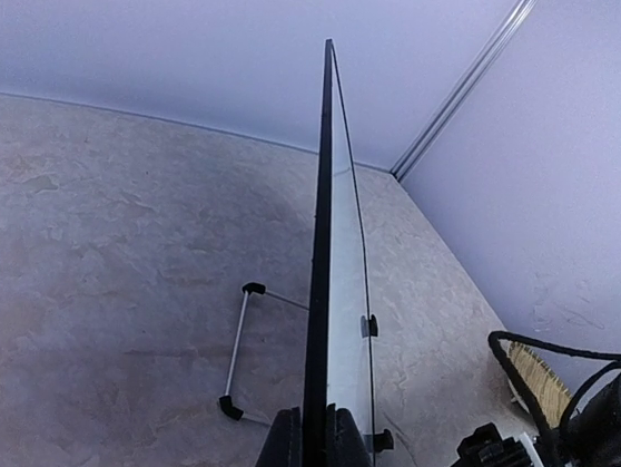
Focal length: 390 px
Operator: Any idea how far the board located at (328,219) is from the spot at (258,73)? Don't use digits.
Robot: five hundred eighty-five millimetres
Operator: Which has the lower depth value, the spot at (505,146) or the board located at (328,219)?
Robot: the board located at (328,219)
Operator: Work out how far the spot at (511,137) is from the camera's viewpoint. Don't use digits.
Robot: eight hundred nine millimetres
